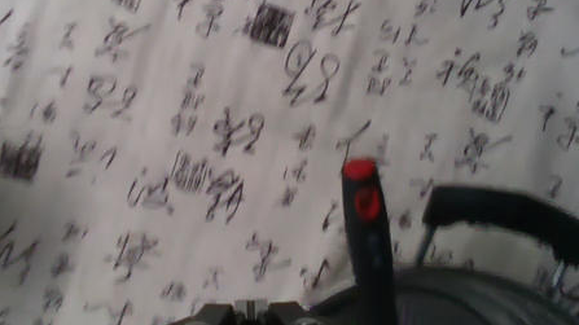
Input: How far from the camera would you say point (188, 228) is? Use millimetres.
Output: 481 millimetres from the camera.
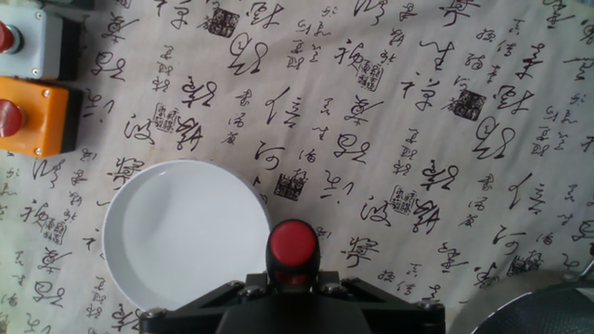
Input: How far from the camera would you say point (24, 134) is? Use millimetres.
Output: 455 millimetres from the camera.
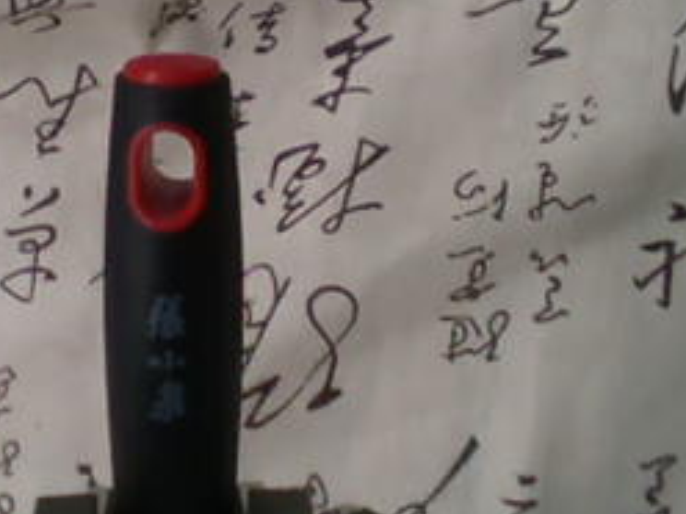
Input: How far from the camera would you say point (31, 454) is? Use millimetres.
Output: 389 millimetres from the camera.
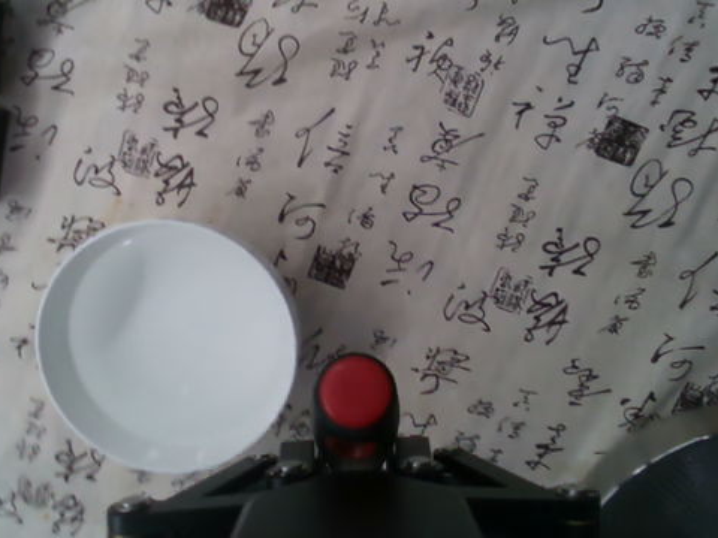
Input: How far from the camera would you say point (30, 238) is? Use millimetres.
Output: 539 millimetres from the camera.
